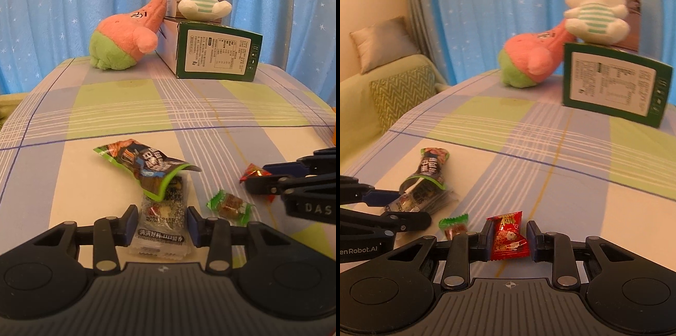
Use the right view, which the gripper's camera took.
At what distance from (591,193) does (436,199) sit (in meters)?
0.165

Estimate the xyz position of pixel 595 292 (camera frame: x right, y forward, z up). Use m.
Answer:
(0.027, 0.047, -0.038)

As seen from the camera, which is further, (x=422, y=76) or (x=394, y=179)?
(x=422, y=76)

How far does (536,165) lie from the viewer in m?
0.236

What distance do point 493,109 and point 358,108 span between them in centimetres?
101.5

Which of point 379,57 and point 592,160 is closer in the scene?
point 592,160

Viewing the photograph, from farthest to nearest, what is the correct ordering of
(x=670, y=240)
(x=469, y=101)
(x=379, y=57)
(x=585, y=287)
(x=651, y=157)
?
(x=379, y=57) → (x=469, y=101) → (x=651, y=157) → (x=670, y=240) → (x=585, y=287)

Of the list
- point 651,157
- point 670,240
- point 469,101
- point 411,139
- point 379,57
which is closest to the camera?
point 670,240

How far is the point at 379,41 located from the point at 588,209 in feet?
4.746

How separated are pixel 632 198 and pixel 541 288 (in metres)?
0.184

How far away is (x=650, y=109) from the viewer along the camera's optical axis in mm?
271

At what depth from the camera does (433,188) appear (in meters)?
0.188

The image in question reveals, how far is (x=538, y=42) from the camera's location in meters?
0.379

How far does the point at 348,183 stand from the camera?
0.152m

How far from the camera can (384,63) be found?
3.058 ft

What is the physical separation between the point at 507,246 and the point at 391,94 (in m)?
1.107

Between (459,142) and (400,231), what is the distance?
175mm

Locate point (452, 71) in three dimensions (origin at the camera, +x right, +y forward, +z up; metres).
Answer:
(-0.386, 1.196, 0.671)

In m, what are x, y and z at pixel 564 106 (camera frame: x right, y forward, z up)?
(0.107, 0.350, 0.119)

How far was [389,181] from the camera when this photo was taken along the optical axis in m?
0.242

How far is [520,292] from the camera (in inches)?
1.97

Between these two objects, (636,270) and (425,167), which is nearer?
(636,270)

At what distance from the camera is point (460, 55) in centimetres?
105.0
